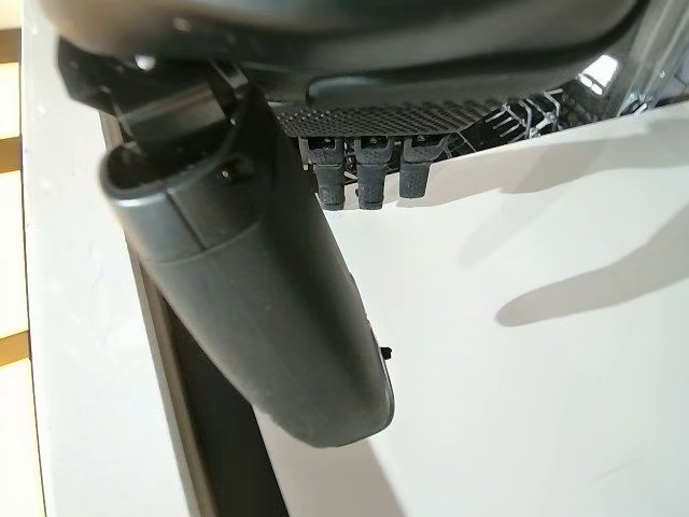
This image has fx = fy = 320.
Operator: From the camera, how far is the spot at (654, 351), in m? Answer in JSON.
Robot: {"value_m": 0.229}
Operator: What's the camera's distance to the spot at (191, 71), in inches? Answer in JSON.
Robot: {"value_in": 1.8}
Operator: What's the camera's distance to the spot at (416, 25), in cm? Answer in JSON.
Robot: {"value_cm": 4.4}
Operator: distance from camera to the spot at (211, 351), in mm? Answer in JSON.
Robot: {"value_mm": 70}
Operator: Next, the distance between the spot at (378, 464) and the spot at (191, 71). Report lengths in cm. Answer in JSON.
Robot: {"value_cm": 16.8}
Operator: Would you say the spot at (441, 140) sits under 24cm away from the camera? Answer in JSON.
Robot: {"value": true}
